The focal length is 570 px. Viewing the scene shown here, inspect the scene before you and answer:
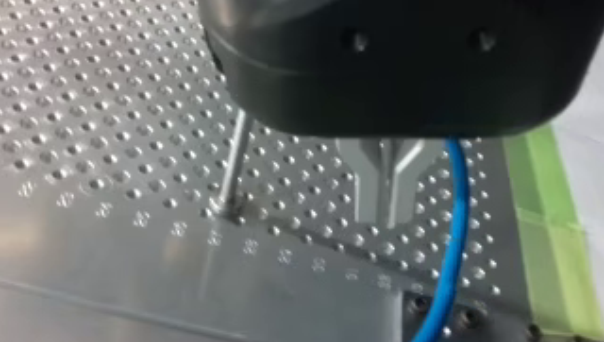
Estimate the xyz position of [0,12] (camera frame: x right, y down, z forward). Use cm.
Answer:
(-20.1, -10.6, 40.2)

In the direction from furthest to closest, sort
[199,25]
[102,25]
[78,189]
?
[199,25]
[102,25]
[78,189]

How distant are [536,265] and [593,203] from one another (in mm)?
99

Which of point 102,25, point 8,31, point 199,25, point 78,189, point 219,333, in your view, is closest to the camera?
point 219,333

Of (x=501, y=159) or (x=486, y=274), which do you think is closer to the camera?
(x=486, y=274)

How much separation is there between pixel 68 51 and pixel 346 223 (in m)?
0.22

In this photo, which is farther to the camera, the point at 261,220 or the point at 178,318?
the point at 261,220

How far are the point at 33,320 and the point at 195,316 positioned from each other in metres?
0.07

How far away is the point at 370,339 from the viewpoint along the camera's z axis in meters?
0.30

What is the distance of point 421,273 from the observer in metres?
0.34

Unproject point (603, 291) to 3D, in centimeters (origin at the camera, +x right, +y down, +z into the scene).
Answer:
(20.0, 8.0, 36.8)

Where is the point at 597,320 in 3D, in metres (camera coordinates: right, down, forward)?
(0.186, 0.094, 0.349)

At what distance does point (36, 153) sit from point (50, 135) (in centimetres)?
1.6

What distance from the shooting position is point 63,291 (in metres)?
0.28

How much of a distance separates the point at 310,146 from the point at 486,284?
0.475ft

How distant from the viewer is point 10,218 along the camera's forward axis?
301 millimetres

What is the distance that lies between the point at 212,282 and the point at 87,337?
6.3 centimetres

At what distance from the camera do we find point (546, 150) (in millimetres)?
456

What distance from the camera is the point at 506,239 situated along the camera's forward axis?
1.237ft

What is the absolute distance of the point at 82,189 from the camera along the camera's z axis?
1.057 feet

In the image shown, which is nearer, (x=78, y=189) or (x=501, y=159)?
(x=78, y=189)

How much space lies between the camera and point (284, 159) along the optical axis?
377 millimetres

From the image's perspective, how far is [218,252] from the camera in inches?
12.43
